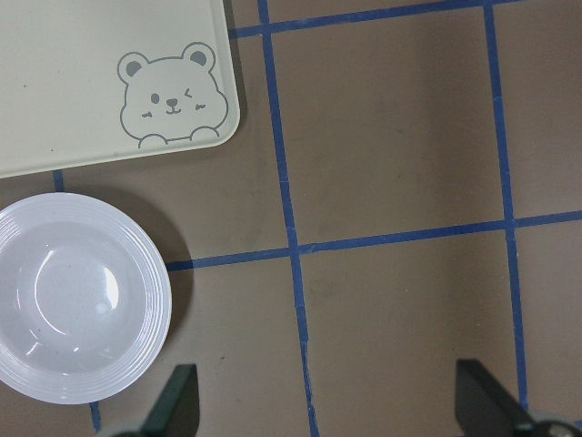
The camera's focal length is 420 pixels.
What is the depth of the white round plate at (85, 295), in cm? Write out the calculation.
Physical span ≈ 22.1 cm
Edge pixels: (85, 197), (85, 401)
Apparent span = 401 - 197 = 204 px
Depth = focal length × physical span / apparent span = 420 × 22.1 / 204 = 45.5 cm
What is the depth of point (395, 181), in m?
0.461
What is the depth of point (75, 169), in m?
0.461
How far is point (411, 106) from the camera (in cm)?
45.4
